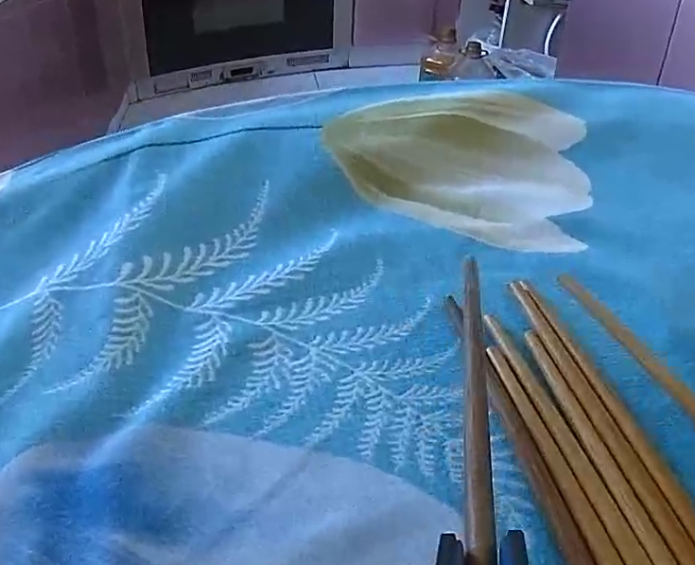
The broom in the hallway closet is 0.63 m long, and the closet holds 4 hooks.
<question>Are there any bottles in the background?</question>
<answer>Yes, there are.</answer>
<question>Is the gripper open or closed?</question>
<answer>Closed on a stick</answer>
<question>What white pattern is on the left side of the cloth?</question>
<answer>Fern-like leaves</answer>
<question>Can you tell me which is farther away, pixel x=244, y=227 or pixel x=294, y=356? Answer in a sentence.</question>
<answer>As for pixel x=244, y=227 and pixel x=294, y=356, the farther away is pixel x=244, y=227.</answer>
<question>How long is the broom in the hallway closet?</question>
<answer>The broom in the hallway closet is 0.63 m long.</answer>
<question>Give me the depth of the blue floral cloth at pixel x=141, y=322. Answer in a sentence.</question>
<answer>The blue floral cloth at pixel x=141, y=322 appears at a camera distance of 0.190 m.</answer>
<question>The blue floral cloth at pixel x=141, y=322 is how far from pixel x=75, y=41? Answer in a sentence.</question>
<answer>Between pixel x=75, y=41 and the blue floral cloth at pixel x=141, y=322, the distance is 1.759 m.</answer>
